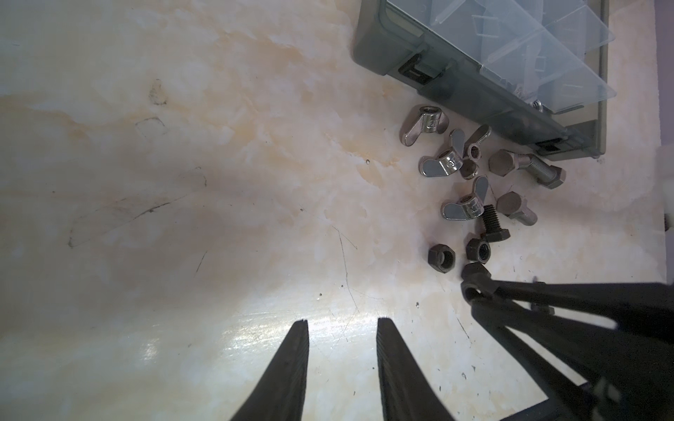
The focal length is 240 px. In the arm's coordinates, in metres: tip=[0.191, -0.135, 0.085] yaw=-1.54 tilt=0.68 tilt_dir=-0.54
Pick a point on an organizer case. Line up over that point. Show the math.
Organizer case: pixel (474, 84)
Spot straight below the gripper: (296, 291)
Offset right in the picture ≈ 0.126 m
Offset up in the picture ≈ 0.144 m
Picture right, in the arm's axes = (cos(yaw), sin(yaw)) = (cos(-1.54), sin(-1.54)) = (0.031, -1.000)
Picture up, in the arm's axes = (-sin(yaw), cos(yaw)) = (1.000, 0.031)
Move = offset right * picture right + offset up * picture up = 0.126 * (0.031, -1.000) + 0.144 * (1.000, 0.031) = (0.148, -0.122) m
New position = tip + move = (0.191, -0.135) + (0.148, -0.122) = (0.339, -0.257) m
Distance to move = sqrt(0.148^2 + (-0.122)^2) = 0.192 m
Lined up to begin with (within 0.02 m)? 0.192 >= 0.02, so no
